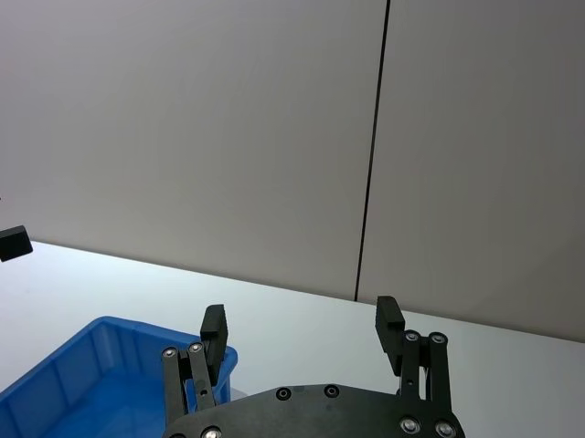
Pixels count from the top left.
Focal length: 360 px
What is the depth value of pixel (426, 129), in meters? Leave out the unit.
0.451
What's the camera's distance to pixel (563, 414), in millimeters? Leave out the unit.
381
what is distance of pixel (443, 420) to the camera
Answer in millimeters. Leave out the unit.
102
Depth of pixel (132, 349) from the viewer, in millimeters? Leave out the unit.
407
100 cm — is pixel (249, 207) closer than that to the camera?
yes
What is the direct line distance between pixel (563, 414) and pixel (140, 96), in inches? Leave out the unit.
27.0
